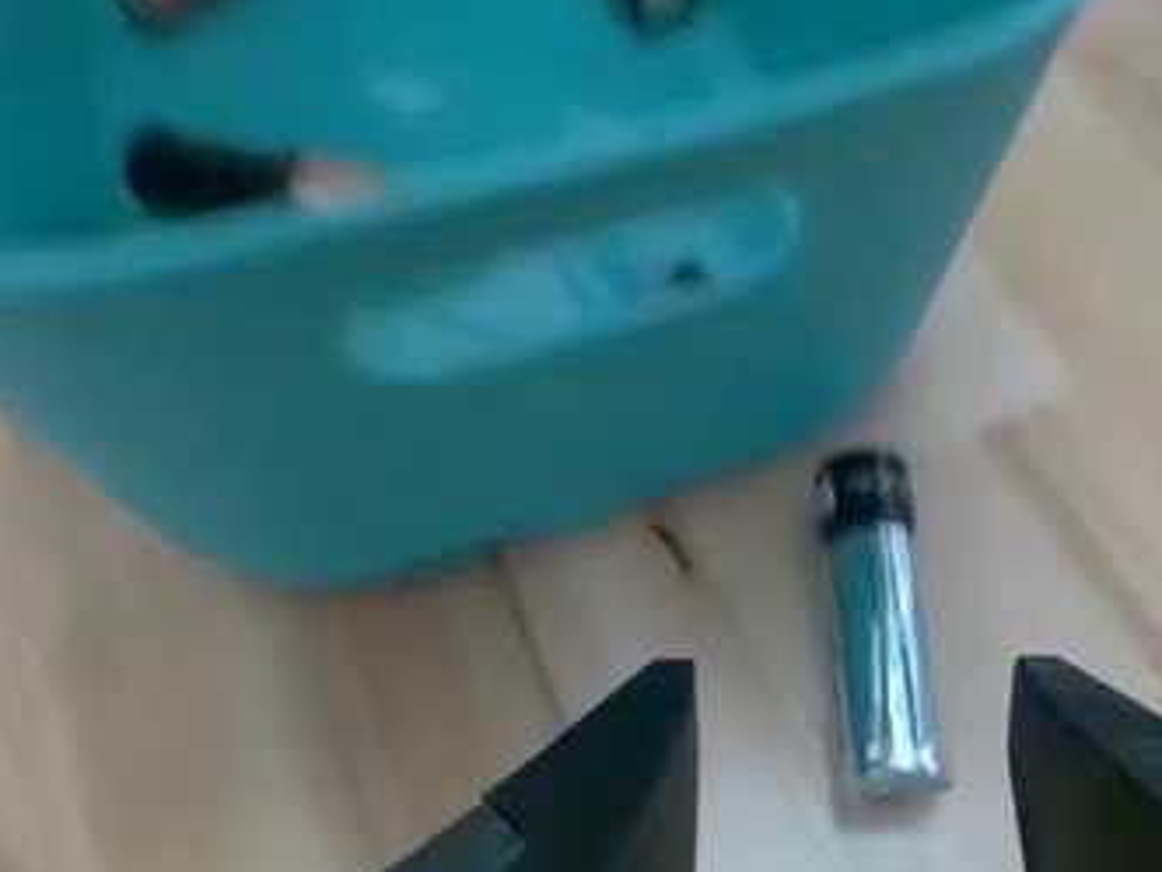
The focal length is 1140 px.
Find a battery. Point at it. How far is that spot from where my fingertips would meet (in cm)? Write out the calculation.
Where the fingertips would meet: at (844, 711), depth ≈ 10.9 cm
Battery: at (876, 621), depth ≈ 15.5 cm
Ahead = object depth − fingertip depth = 15.5 − 10.9 = 4.6 cm
Right of the fingertips ≈ 0.9 cm
Down from the fingertips ≈ -0.4 cm
Total distance = √(ahead² + right² + down²) = √(4.6² + 0.9² + (-0.4)²) = 4.7 cm
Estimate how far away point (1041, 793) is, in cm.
9.1
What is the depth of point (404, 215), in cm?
9.2
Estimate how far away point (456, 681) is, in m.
0.15
